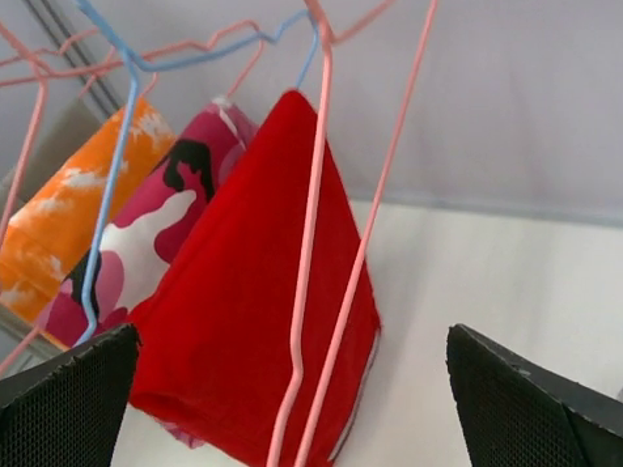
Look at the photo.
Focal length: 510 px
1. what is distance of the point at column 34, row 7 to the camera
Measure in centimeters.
77.2
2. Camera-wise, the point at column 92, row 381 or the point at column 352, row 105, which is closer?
point at column 92, row 381
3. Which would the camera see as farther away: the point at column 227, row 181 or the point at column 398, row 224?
point at column 398, row 224
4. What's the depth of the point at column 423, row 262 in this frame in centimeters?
66.9
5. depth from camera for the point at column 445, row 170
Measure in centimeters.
70.4
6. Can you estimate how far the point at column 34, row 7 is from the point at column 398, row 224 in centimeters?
63.0
